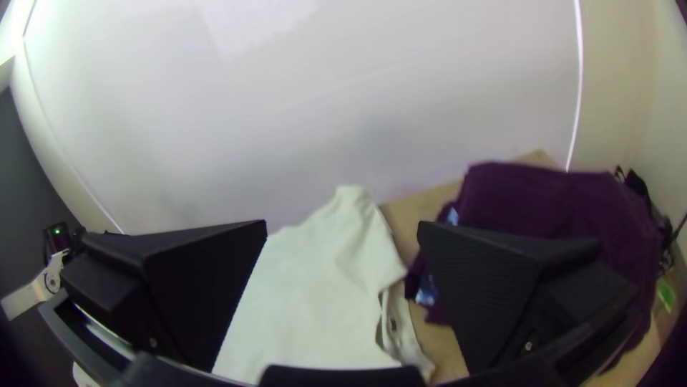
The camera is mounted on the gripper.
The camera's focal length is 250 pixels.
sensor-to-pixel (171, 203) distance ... 0.634 m.
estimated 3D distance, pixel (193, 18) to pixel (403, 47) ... 0.426 m.
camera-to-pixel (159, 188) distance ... 0.601 m.
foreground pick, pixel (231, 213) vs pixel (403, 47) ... Pixel (403, 47).
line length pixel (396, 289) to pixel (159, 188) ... 0.710 m.
